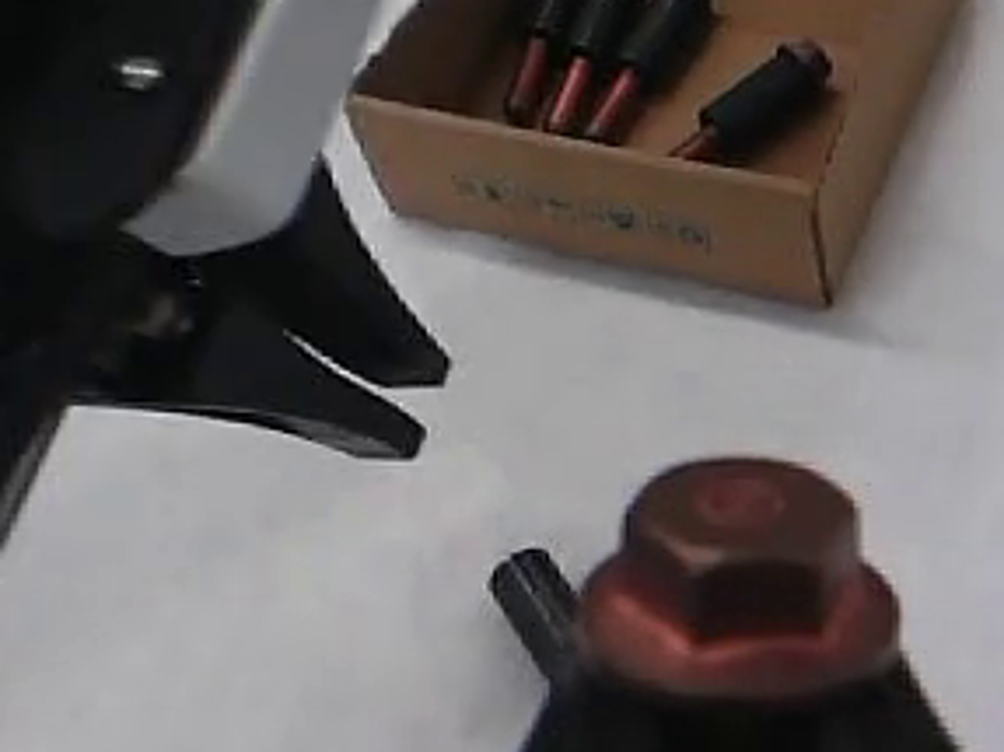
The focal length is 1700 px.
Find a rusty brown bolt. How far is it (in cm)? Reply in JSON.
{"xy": [739, 592], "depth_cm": 9.6}
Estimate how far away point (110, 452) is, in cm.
49.2
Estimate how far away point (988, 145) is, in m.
0.52
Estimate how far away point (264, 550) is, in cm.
46.4
